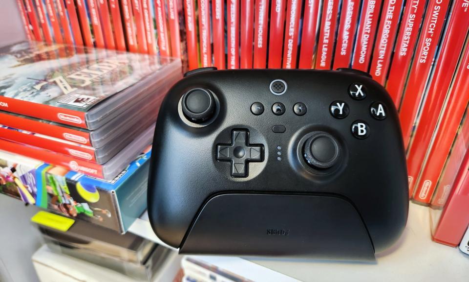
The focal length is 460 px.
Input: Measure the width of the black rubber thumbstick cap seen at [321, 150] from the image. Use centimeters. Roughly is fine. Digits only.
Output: 2
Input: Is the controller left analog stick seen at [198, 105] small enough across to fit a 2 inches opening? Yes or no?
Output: Yes
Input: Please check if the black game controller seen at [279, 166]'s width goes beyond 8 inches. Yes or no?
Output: No
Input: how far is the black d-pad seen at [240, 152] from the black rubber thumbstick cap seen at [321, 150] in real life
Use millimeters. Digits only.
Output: 46
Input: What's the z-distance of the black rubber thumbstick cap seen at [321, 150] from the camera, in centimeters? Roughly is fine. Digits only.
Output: 26
